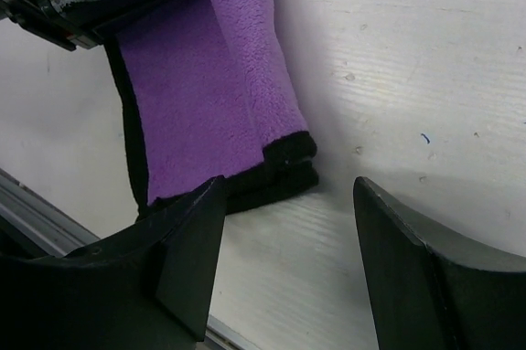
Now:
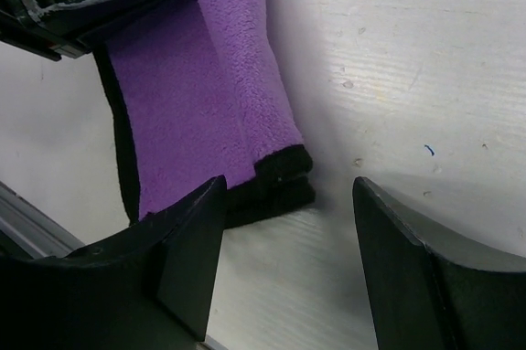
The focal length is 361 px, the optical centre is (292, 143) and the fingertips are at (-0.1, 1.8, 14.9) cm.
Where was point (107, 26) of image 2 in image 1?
[123, 17]
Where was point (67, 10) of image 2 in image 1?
[87, 2]
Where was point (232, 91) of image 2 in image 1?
[243, 81]
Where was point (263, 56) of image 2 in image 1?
[272, 48]
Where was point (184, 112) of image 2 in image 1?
[193, 102]
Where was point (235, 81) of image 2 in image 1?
[246, 71]
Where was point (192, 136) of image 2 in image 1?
[200, 125]
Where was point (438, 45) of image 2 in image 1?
[435, 41]
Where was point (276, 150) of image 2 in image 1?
[284, 135]
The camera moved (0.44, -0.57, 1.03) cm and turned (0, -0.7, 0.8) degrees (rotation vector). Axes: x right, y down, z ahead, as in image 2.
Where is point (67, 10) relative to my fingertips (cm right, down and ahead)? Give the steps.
Same point in image 1: (87, 2)
Lens distortion: small
Corrected for the turn = (87, 2) rotated by (0, 0.7, -0.8) degrees = (91, 6)
Parallax in x = 91 - 67 = 24 px
Pixels from centre = 91 - 292 = -201 px
Depth = (focal length * move right - pixels from centre * move ahead) / parallax = (361 * 0.44 - (-201) * 1.03) / 24 = (158.84 - (-207.03)) / 24 = 365.87 / 24 = 15.2 cm
Right of the camera: about -9.6 cm
Down from the camera: about -5.7 cm
Offset = (right, down, depth) - fingertips = (-9.6, -5.7, 15.2) - (-0.1, 1.8, 14.9) = (-9.5, -7.5, 0.3) cm
Between the fingers? no
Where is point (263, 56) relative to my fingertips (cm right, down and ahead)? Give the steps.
Same point in image 1: (272, 48)
Lens distortion: small
Corrected for the turn = (272, 48) rotated by (0, 0.7, -0.8) degrees = (275, 48)
Parallax in x = 275 - 263 = 12 px
Pixels from centre = 275 - 292 = -17 px
Depth = (focal length * move right - pixels from centre * move ahead) / parallax = (361 * 0.44 - (-17) * 1.03) / 12 = (158.84 - (-17.51)) / 12 = 176.35 / 12 = 14.7 cm
Right of the camera = (x - centre x) * depth / focal length = (263 - 292) * 14.7 / 361 = -1.2 cm
Down from the camera = (y - centre y) * depth / focal length = (56 - 143) * 14.7 / 361 = -3.5 cm
Offset = (right, down, depth) - fingertips = (-1.2, -3.5, 14.7) - (-0.1, 1.8, 14.9) = (-1.1, -5.3, -0.2) cm
Between the fingers? no
